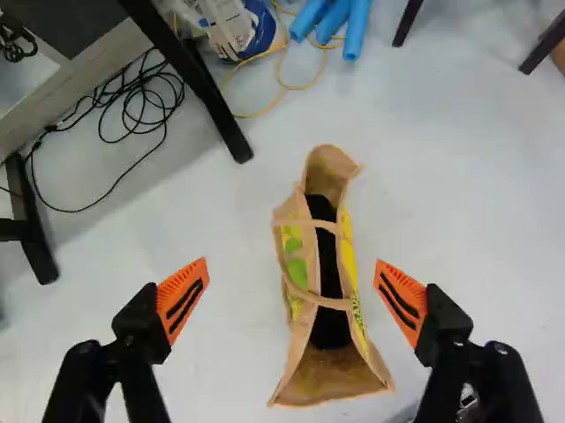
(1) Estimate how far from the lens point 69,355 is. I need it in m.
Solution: Maybe 0.095 m.
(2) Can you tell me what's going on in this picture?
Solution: Two black grippers with orange tips are on either side of an open tan and yellow bag with something black inside, with cables, dark legs and blue cylinders around it on a light floor.
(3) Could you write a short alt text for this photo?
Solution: An open tote bag with tan handles sits on a pale floor between two orange-tipped robot grippers.
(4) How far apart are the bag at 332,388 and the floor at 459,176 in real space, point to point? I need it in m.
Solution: My estimate is 0.696 m.
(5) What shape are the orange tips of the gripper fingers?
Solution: Tapered, like wedges
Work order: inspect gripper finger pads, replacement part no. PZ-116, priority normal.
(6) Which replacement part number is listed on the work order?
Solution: PZ-116
